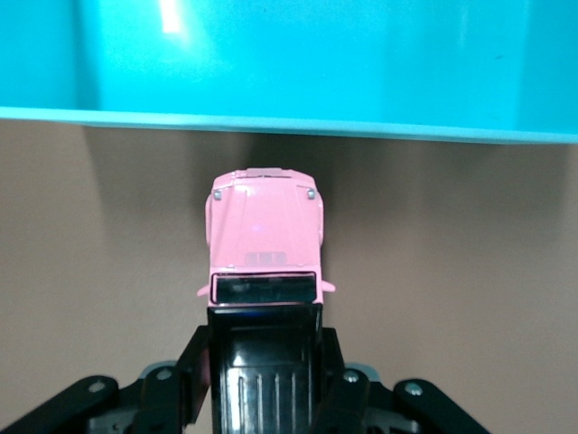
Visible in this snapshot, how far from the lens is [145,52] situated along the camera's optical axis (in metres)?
0.221

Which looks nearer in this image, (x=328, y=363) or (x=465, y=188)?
(x=328, y=363)

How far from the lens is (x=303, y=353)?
13.6cm

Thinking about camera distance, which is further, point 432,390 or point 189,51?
point 189,51

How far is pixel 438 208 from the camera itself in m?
0.254

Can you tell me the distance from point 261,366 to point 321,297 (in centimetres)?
3.5

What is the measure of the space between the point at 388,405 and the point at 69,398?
0.096 meters

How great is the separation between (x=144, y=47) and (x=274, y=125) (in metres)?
0.140

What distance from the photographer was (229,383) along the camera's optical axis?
13.2 centimetres

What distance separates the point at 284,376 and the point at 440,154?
191mm

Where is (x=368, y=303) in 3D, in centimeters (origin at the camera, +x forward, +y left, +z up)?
(26.0, -5.7, -6.3)

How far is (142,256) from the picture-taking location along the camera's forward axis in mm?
238

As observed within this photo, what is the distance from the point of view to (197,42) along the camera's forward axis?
0.223 meters

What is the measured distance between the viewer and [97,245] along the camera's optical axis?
23.4cm

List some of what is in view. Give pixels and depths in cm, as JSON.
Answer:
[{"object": "cyan bin", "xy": [298, 72], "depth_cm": 23.2}, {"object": "pink jeep toy", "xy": [264, 238], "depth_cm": 14.3}]

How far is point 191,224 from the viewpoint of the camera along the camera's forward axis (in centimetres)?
23.8

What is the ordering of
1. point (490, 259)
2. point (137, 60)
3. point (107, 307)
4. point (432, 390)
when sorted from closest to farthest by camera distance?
point (432, 390)
point (137, 60)
point (107, 307)
point (490, 259)

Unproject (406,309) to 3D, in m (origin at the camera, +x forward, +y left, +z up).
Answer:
(0.264, -0.088, -0.069)
